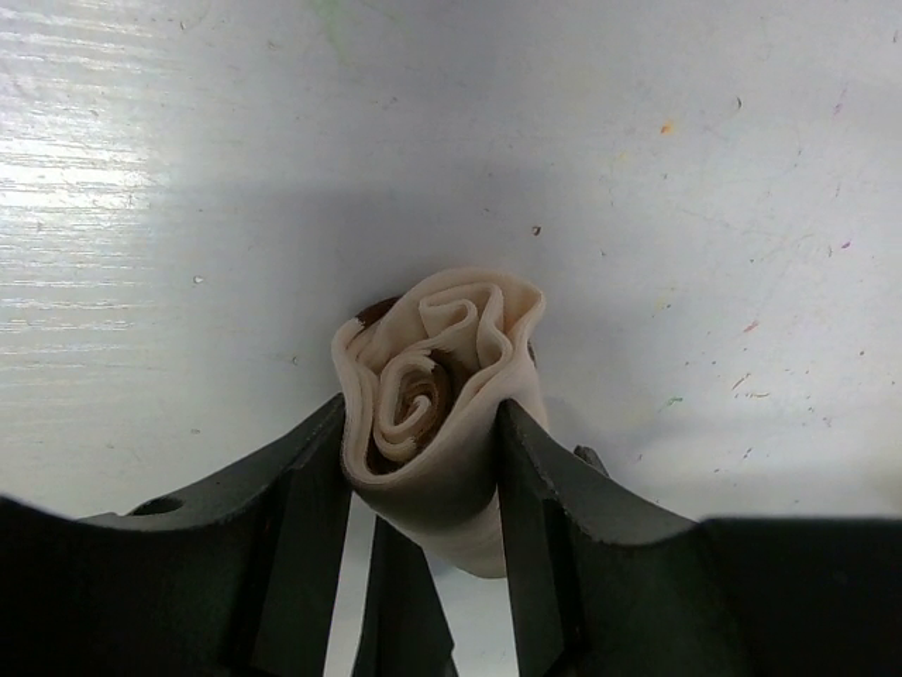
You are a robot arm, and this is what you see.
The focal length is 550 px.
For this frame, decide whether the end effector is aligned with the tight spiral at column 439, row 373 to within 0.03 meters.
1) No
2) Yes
2
